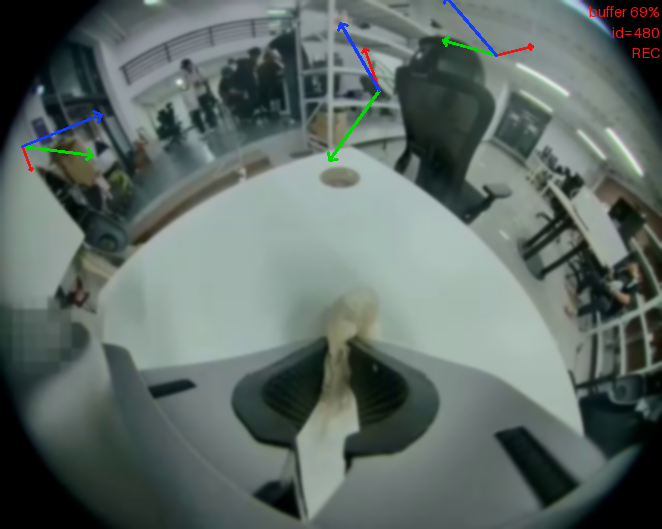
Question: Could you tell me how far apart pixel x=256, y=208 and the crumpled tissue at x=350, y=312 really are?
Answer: 7.0 in

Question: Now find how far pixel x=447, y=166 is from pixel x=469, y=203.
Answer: 12.1 in

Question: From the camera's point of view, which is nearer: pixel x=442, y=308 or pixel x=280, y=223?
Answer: pixel x=442, y=308

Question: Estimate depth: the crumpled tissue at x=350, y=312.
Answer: 4.2 in

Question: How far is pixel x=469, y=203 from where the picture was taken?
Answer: 25.4 in

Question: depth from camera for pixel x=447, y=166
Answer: 19.0 in

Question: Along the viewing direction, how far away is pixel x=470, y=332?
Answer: 4.5 in

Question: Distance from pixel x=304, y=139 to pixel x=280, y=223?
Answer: 94.9 in

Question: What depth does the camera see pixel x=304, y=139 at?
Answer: 72.1 in

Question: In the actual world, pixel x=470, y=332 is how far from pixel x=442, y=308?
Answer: 1.5 in

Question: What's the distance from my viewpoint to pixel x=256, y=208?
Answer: 7.3 in

